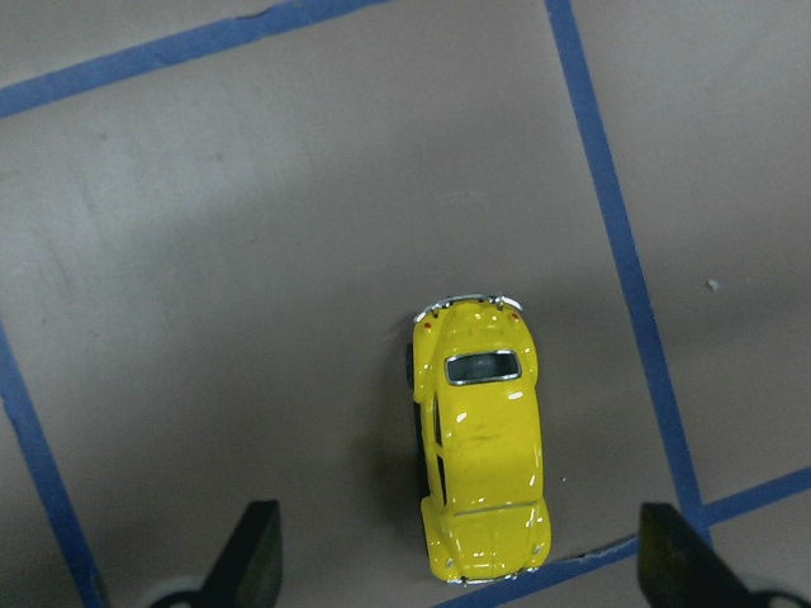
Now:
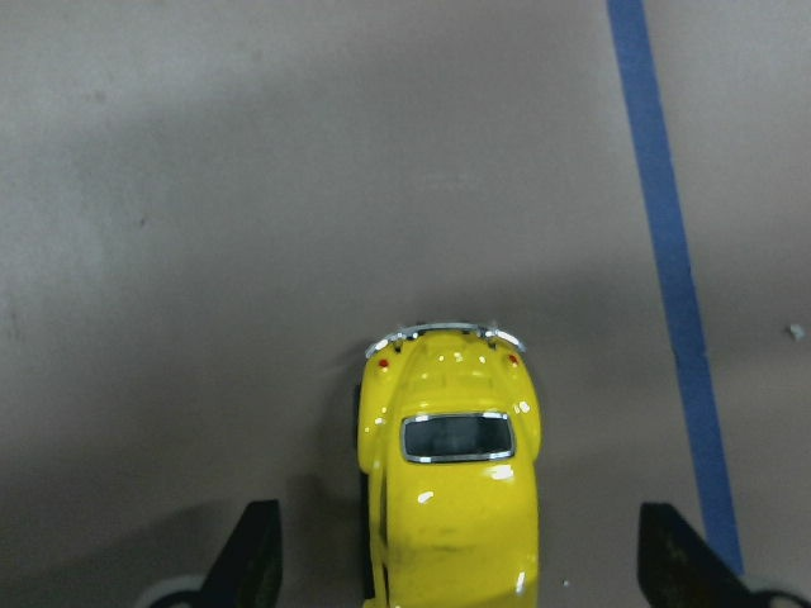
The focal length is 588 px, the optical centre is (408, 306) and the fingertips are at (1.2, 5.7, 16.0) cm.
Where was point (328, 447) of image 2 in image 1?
[391, 391]
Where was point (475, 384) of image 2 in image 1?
[491, 333]
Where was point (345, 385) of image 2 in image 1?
[398, 346]
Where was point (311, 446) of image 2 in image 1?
[378, 391]
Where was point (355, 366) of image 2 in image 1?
[405, 331]
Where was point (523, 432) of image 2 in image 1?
[526, 364]
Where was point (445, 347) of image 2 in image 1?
[468, 311]
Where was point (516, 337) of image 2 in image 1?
[515, 301]
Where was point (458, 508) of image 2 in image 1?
[486, 411]
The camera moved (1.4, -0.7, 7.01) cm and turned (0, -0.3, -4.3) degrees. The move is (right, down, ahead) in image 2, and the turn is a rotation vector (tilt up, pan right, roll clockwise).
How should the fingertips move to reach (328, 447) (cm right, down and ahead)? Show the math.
In image 1: (391, 391)
Lens distortion: small
Without the rotation = (391, 391) rotated by (0, 0.3, 4.3) degrees = (388, 390)
Disparity in x = 388 - 328 = 60 px
Pixels from centre = 388 - 408 = -20 px
Depth = (focal length * move right - pixels from centre * move ahead) / disparity = (588 * 1.4 - (-20) * 7.01) / 60 = (823.2 - (-140.2)) / 60 = 963.4 / 60 = 16.1 cm
Right of the camera = (x - centre x) * depth / focal length = (328 - 408) * 16.1 / 588 = -2.2 cm
Down from the camera = (y - centre y) * depth / focal length = (447 - 306) * 16.1 / 588 = 3.9 cm
Offset = (right, down, depth) - fingertips = (-2.2, 3.9, 16.1) - (1.2, 5.7, 16.0) = (-3.4, -1.8, 0.1) cm
Would the fingertips close on that exact spot? no
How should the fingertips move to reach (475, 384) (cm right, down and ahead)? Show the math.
In image 1: (491, 333)
Lens distortion: small
Without the rotation = (491, 333) rotated by (0, 0.3, 4.3) degrees = (492, 339)
Disparity in y = 339 - 384 = -45 px
Pixels from centre = 339 - 306 = 33 px
Depth = (focal length * move down - pixels from centre * move ahead) / disparity = (588 * (-0.7) - 33 * 7.01) / (-45) = (-411.6 - 231.33) / (-45) = -642.93 / (-45) = 14.3 cm
Right of the camera = (x - centre x) * depth / focal length = (475 - 408) * 14.3 / 588 = 1.6 cm
Down from the camera = (y - centre y) * depth / focal length = (384 - 306) * 14.3 / 588 = 1.9 cm
Offset = (right, down, depth) - fingertips = (1.6, 1.9, 14.3) - (1.2, 5.7, 16.0) = (0.4, -3.8, -1.7) cm
Would the fingertips close on that exact spot? no
